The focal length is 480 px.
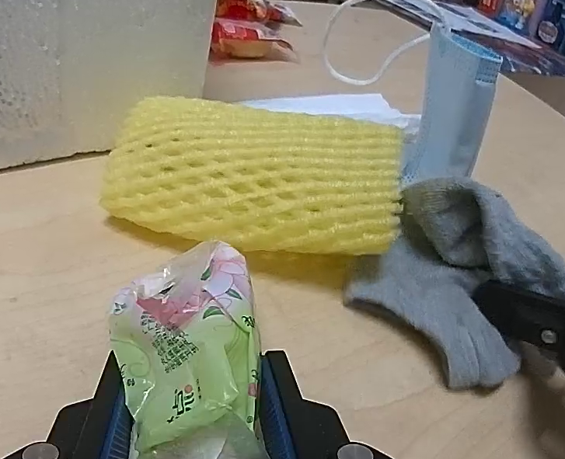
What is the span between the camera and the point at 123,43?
188 mm

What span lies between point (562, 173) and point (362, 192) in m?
0.269

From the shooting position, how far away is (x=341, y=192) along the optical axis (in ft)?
0.560

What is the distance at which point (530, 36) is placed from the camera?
0.922 meters

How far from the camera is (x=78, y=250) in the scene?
168mm

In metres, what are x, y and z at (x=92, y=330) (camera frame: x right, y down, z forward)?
(-0.060, 0.033, 0.143)

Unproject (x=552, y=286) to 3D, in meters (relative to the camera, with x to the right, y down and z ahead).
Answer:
(0.105, 0.021, 0.162)

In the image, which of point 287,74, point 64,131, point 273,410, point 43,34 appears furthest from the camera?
point 287,74

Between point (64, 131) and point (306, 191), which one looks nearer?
point (306, 191)

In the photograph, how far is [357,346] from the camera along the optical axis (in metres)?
0.164

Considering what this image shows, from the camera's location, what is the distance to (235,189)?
170 millimetres

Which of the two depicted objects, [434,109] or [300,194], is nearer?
[300,194]

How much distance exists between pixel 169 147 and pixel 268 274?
0.062 metres

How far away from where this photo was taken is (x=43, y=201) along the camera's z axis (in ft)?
0.604

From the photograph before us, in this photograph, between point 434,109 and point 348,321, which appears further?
point 434,109

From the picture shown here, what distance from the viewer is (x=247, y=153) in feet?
0.582

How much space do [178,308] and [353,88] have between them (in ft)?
0.935

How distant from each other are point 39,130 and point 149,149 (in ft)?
0.191

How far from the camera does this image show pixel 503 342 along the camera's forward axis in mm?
167

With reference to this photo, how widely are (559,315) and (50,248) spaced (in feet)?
0.615

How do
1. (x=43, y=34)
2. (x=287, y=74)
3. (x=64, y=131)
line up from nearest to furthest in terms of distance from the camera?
1. (x=43, y=34)
2. (x=64, y=131)
3. (x=287, y=74)

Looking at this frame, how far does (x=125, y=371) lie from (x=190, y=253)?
0.139 feet

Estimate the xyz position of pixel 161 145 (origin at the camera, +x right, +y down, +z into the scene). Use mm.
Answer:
(-47, -33, 180)
